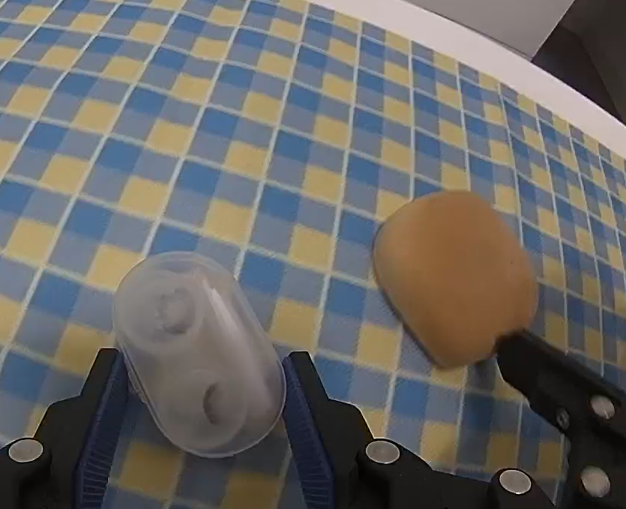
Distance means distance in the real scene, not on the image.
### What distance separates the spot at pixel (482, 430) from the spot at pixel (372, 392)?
That's roughly 5 centimetres.

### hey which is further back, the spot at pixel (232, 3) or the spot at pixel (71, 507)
The farther one is the spot at pixel (232, 3).

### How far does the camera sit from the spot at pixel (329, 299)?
Its depth is about 15 centimetres.

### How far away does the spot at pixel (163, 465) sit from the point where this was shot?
Approximately 11 centimetres.

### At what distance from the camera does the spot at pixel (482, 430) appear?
I'd say 15 centimetres.

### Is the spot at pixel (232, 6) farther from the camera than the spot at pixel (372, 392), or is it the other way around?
the spot at pixel (232, 6)

